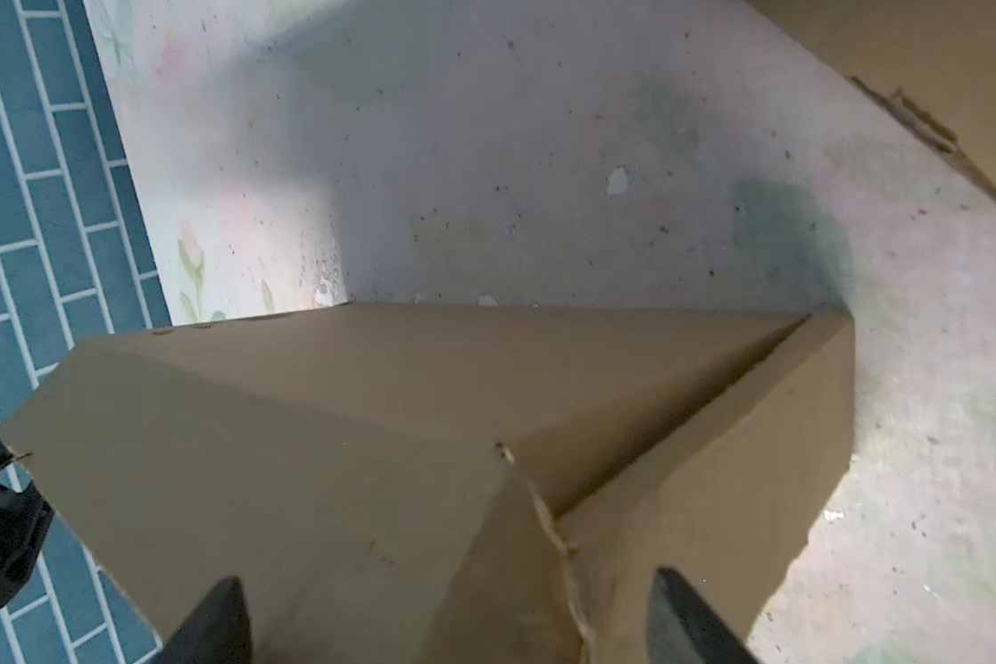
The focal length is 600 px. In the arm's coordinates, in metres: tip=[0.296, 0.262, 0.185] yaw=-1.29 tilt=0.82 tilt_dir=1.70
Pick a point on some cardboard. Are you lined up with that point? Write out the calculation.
Cardboard: pixel (436, 652)
Spot straight below the gripper: (435, 606)
Error right in the image ≈ 0.009 m
Error up in the image ≈ 0.006 m (measured parallel to the ground, though from here the point appears below the landing spot)
Image right, in the arm's axes = (cos(yaw), sin(yaw)) = (cos(-1.29), sin(-1.29)) = (0.277, -0.961)
Image up, in the arm's axes = (-sin(yaw), cos(yaw)) = (0.961, 0.277)
Move = error right × image right + error up × image up = 0.009 × (0.277, -0.961) + 0.006 × (0.961, 0.277) = (0.008, -0.007) m
New position = tip + move = (0.296, 0.262) + (0.008, -0.007) = (0.304, 0.255) m
Distance to move = √(0.008² + (-0.007)²) = 0.011 m
Lined up (within 0.02 m)? 0.011 < 0.02, so yes
